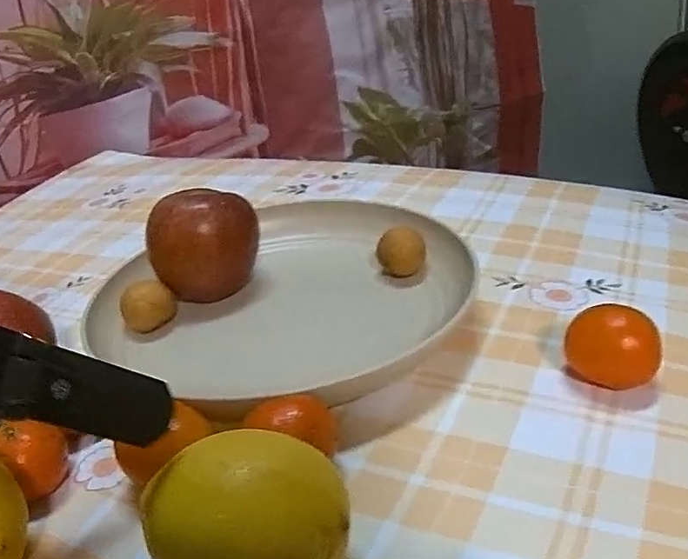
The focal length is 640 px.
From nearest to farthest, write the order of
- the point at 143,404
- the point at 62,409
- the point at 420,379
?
the point at 62,409, the point at 143,404, the point at 420,379

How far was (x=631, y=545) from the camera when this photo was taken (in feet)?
0.61

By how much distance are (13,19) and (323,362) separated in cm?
62.7

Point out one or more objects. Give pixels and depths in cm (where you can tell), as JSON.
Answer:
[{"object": "big yellow lemon", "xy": [245, 523], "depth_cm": 15.6}, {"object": "round beige plate", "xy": [317, 380]}, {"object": "red apple", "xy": [202, 242], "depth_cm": 32.2}]

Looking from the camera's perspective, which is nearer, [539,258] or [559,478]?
[559,478]

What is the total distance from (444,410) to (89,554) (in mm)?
150

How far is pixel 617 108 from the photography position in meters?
1.48

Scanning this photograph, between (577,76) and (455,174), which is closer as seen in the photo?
(455,174)

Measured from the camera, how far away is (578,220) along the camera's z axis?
0.42 m

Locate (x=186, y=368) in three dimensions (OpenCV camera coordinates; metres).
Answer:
(-0.074, 0.041, 0.300)

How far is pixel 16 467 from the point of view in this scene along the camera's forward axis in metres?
0.22

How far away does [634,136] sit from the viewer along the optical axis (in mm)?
1500

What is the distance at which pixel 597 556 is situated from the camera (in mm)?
185

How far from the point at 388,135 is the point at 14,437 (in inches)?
32.21

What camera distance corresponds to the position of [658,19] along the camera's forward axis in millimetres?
1403

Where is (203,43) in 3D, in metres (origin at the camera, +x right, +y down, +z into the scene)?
(-0.169, -0.310, 0.786)

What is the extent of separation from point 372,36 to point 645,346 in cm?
75.9

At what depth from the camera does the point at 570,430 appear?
9.43 inches
